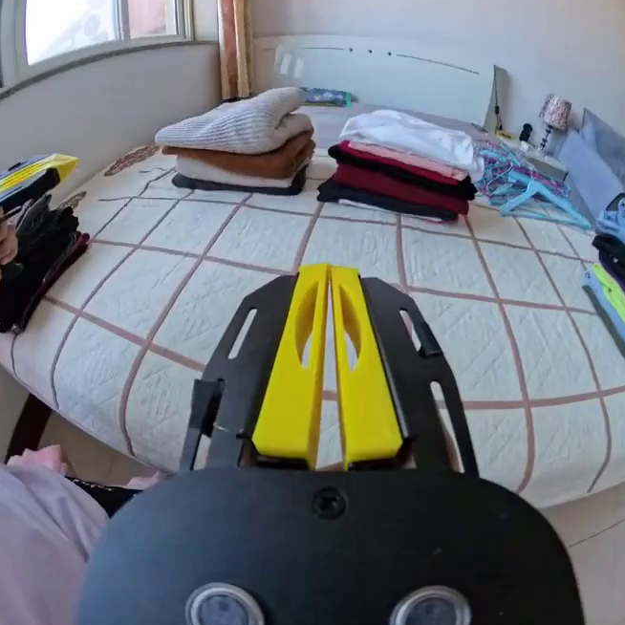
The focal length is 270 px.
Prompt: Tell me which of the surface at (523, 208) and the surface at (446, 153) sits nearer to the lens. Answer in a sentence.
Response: Of the surface at (523, 208) and the surface at (446, 153), the camera is closer to the surface at (446, 153).

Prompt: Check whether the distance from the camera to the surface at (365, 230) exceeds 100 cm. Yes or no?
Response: No

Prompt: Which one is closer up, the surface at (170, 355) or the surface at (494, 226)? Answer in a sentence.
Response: Checking the surface at (170, 355) against the surface at (494, 226), the one with less depth is the surface at (170, 355).

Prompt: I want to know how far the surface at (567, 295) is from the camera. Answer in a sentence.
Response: The depth of the surface at (567, 295) is 44.6 cm.

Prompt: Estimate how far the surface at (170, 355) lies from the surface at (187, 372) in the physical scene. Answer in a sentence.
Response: Measured in 3D, the distance from the surface at (187, 372) to the surface at (170, 355) is 4.2 cm.

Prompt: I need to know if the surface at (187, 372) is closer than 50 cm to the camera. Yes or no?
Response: Yes

